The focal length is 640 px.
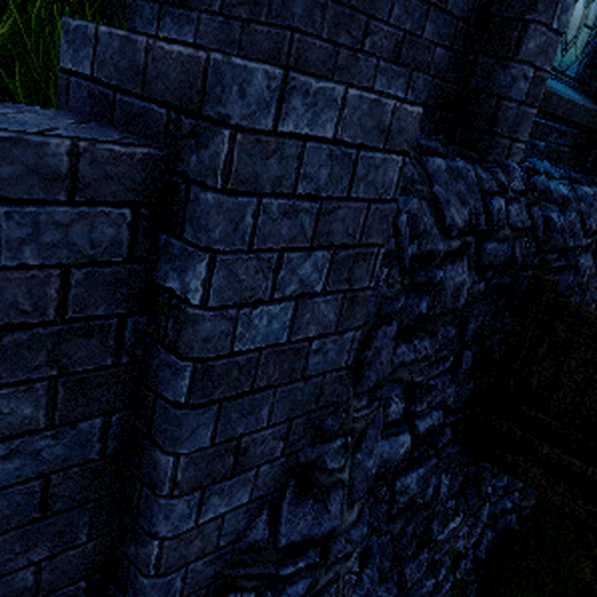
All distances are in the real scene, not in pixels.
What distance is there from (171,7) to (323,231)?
2369 millimetres

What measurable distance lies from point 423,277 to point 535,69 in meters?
1.87

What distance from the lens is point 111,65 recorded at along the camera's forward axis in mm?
2227

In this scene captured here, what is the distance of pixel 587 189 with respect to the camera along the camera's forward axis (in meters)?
6.15

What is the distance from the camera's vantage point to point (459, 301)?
4230 mm

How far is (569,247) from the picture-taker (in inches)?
227

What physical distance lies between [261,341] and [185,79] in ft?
2.96

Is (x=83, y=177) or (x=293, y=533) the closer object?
(x=83, y=177)

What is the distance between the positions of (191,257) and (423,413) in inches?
104

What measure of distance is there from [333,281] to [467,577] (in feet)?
14.3

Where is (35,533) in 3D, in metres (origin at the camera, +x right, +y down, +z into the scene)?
(-0.92, 0.83, 2.22)

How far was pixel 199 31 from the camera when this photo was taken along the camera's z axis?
151 inches

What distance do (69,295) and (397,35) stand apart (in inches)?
112

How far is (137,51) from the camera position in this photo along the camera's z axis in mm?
2125

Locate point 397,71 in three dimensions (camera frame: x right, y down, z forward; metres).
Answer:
(0.63, -1.40, 4.11)

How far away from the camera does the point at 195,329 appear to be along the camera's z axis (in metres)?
2.09

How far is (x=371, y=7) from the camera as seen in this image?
12.2 ft

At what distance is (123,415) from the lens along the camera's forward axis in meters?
2.32

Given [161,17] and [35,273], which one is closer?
[35,273]

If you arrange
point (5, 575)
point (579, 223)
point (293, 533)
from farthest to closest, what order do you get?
point (579, 223), point (293, 533), point (5, 575)

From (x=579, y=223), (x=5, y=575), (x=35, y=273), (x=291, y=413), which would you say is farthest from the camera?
(x=579, y=223)

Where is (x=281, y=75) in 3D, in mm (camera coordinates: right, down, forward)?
(-46, -645, 1937)
